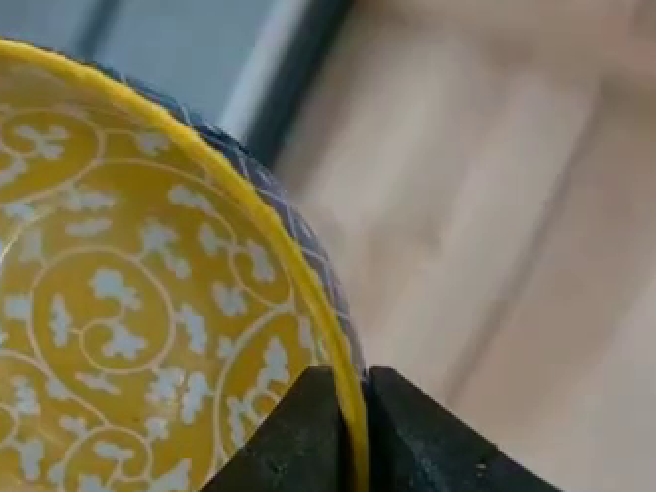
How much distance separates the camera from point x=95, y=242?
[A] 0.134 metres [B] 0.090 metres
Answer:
A
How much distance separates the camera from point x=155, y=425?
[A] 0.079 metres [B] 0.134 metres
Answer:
B
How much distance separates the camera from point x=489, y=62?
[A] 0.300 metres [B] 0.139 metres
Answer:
A
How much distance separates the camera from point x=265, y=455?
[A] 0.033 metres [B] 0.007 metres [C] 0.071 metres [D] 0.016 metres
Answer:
C
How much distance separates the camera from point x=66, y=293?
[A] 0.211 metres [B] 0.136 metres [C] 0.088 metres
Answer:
B
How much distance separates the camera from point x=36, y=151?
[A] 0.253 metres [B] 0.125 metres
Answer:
B
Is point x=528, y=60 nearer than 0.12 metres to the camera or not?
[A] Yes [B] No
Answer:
B
